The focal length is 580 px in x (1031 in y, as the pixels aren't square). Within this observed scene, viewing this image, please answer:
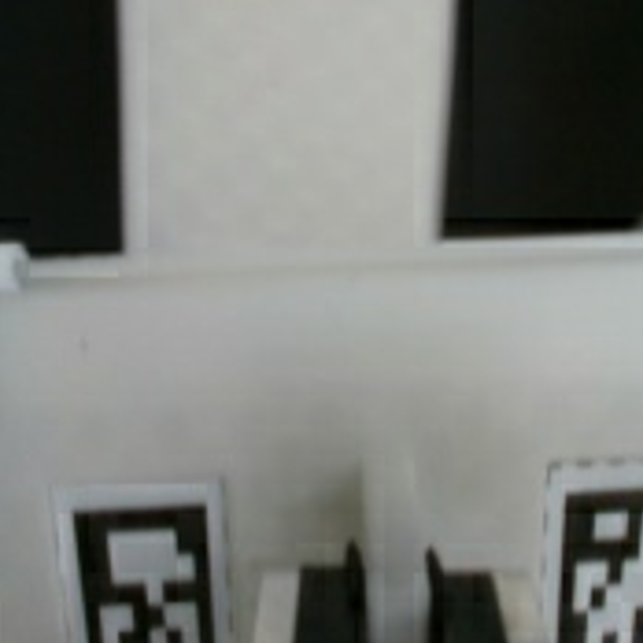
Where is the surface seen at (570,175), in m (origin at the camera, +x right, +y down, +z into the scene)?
(0.067, -0.022, 0.153)

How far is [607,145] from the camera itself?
0.500 feet

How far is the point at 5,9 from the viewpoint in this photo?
5.14 inches

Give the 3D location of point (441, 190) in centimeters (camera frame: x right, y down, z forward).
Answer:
(3.1, -1.9, 14.8)

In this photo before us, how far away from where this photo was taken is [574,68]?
0.148m

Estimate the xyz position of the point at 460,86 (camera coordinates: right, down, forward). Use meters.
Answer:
(0.035, -0.033, 0.144)

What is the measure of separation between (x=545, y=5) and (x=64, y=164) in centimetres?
11.8

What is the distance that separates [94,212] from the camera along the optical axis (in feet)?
0.461

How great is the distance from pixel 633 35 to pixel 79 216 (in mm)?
141

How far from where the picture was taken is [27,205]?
139mm

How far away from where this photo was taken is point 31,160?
0.137m

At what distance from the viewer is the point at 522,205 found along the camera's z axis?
0.153 metres

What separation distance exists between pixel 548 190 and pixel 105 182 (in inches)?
4.40

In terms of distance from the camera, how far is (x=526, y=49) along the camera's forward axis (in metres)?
0.145

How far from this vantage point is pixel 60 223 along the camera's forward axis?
0.140 meters

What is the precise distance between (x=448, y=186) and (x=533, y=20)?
3.2 cm

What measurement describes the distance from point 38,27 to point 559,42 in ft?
0.406
